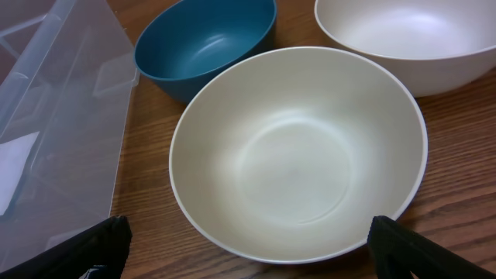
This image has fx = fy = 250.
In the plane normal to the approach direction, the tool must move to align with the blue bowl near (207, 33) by 5.6cm left and 5.9cm up.
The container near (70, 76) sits 22.2cm from the gripper's fingertips.
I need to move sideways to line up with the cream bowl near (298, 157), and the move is 4.7cm right.
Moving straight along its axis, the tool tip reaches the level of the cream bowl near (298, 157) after 13.0cm.
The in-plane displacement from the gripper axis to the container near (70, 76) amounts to 15.8cm left and 2.9cm up.
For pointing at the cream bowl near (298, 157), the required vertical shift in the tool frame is down.
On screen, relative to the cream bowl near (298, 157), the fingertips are lower.
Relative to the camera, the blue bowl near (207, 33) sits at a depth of 34.9cm.
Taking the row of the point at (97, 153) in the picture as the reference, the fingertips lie below it.
